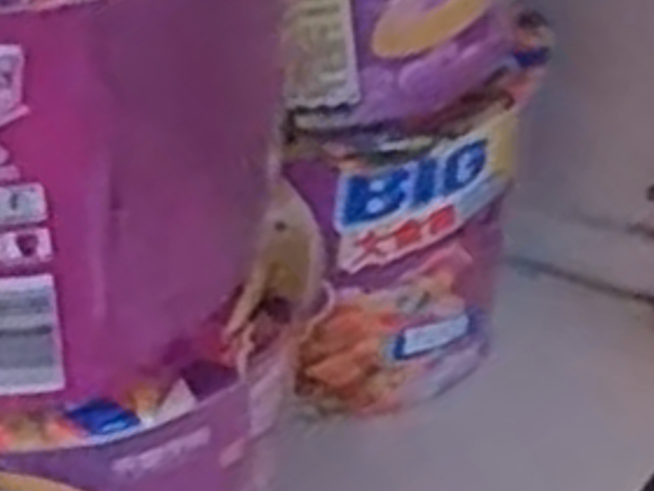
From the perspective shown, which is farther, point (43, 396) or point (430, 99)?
point (430, 99)

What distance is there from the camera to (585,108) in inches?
22.93

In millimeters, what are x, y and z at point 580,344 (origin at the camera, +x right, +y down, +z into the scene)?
(85, 33, 563)

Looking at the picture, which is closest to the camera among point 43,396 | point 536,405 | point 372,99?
point 43,396

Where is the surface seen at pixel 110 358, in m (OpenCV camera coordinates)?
(-0.049, 0.025, 0.369)

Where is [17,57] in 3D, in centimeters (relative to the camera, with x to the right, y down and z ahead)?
(-5.9, -3.6, 31.1)

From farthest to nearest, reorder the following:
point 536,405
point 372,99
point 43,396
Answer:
point 536,405, point 372,99, point 43,396

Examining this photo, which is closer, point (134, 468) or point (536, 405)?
point (134, 468)

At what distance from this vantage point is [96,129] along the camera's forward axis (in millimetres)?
329

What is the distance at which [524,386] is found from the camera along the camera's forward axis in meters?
0.544

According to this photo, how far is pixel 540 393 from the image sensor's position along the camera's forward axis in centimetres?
54.0

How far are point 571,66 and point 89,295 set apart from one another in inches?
10.57

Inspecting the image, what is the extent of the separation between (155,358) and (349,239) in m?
0.125

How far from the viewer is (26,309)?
1.142ft

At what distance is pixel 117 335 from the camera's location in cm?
36.7

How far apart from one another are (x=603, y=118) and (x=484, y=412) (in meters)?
0.120

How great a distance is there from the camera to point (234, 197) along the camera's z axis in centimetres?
36.9

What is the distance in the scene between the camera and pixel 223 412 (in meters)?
0.385

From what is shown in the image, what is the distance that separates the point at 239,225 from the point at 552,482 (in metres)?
0.174

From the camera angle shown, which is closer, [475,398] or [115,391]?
[115,391]

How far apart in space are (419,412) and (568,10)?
0.146 metres

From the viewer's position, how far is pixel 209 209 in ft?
1.195

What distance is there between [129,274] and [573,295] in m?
0.262
